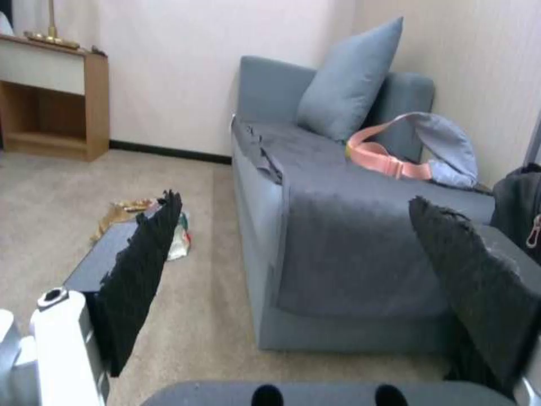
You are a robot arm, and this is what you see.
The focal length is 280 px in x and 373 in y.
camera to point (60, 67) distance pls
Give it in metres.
Somewhere near 1.398m.
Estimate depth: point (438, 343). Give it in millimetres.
Its depth is about 685mm.
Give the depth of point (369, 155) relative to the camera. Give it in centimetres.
Looks like 87.5cm.
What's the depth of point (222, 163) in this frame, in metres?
2.002m, roughly.
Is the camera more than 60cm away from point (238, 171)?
yes
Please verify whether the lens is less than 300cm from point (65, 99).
yes
